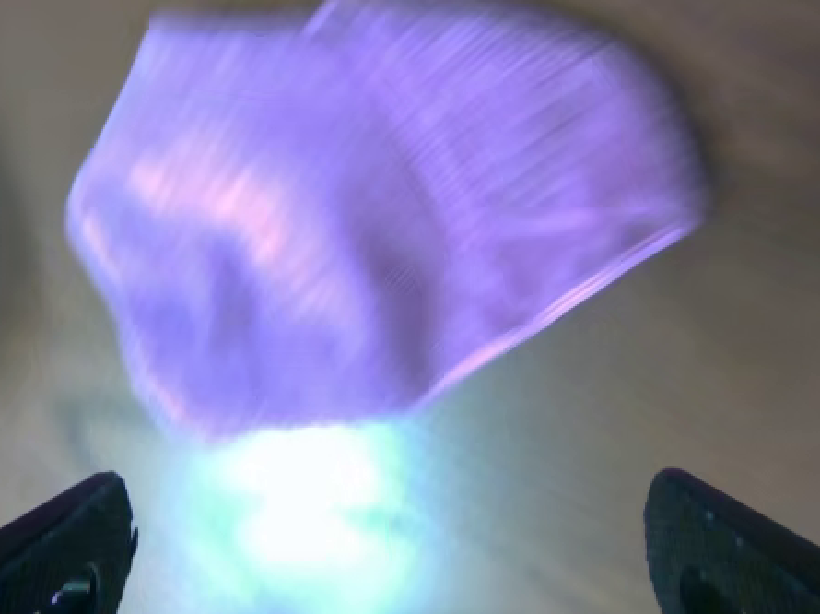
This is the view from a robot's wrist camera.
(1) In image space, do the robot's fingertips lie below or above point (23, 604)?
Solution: above
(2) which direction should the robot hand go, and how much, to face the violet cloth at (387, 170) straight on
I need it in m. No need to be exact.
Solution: right: 0.00 m, up: 0.02 m
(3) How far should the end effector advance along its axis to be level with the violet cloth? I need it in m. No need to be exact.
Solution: about 0.16 m
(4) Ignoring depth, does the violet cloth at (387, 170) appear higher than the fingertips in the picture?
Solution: yes
